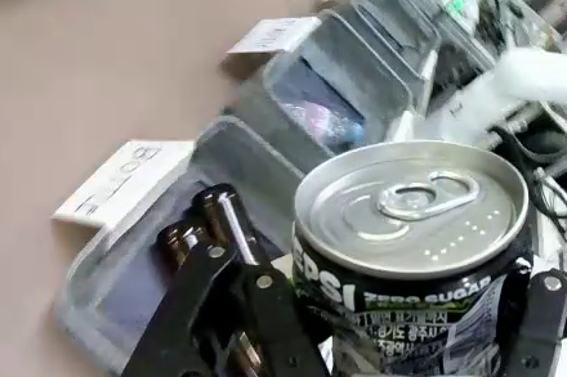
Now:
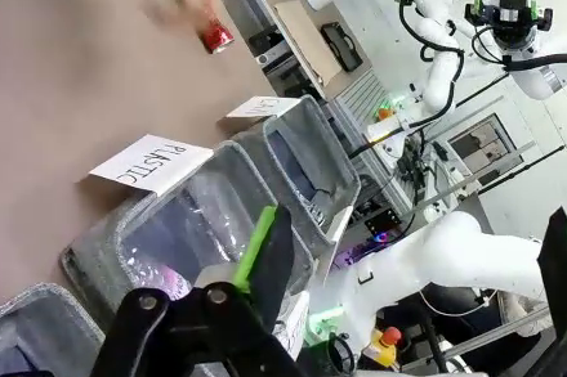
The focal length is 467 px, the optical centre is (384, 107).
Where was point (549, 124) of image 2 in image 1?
out of view
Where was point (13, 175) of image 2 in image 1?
[172, 67]
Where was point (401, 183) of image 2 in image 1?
[481, 42]
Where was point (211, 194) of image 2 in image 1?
[322, 55]
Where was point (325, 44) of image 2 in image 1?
out of view
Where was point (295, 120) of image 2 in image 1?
out of view
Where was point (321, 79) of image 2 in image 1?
out of view
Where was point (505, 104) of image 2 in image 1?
out of view
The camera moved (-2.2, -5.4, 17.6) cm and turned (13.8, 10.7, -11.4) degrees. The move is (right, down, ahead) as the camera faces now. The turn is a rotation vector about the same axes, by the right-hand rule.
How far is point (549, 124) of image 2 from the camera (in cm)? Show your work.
Same point in image 1: out of view, so can't triangulate
Estimated depth ≈ 317.0 cm
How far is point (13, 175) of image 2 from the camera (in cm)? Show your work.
Same point in image 1: (172, 67)
Lens distortion: too large to triangulate
Estimated depth ≈ 35.8 cm
